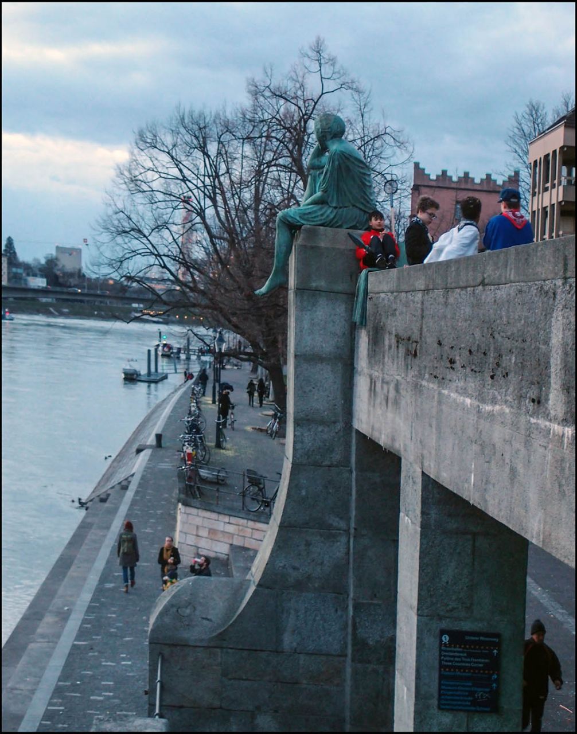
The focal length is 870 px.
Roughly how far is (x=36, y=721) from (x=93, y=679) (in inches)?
56.2

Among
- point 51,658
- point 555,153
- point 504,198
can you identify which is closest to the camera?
point 504,198

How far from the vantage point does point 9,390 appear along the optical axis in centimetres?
5472

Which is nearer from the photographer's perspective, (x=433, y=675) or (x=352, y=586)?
(x=433, y=675)

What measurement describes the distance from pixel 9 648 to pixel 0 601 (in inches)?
201

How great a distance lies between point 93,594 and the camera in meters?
15.5

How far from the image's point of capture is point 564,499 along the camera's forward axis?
3547mm

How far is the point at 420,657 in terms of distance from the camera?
5520 millimetres

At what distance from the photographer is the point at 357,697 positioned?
318 inches

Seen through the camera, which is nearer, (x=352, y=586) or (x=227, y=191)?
(x=352, y=586)

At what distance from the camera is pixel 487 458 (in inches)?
172

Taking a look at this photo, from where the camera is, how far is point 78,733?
8383 millimetres

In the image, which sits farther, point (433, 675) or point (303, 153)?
point (303, 153)

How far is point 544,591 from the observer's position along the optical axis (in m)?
15.3

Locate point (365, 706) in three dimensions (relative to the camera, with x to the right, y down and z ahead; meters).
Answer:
(0.71, 3.14, 8.09)

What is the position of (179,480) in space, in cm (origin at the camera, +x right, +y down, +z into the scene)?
(-241, 250, 1933)

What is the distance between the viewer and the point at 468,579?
5477mm

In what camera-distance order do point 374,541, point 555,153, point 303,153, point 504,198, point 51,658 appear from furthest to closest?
point 303,153, point 555,153, point 51,658, point 374,541, point 504,198

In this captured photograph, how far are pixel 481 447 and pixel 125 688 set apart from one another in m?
8.49

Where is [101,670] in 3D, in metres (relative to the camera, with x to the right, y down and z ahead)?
(-2.56, 4.16, 11.98)

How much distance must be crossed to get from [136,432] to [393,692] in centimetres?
3495

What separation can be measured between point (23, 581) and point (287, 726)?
13798 millimetres

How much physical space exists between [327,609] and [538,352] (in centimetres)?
485
